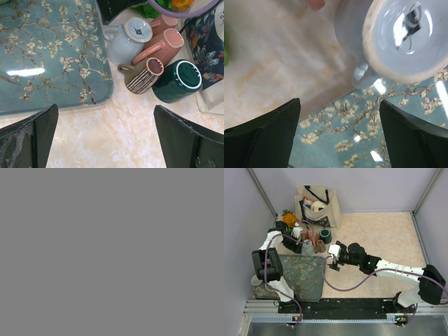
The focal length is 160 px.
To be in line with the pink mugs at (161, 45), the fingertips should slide 116 millimeters to the right.
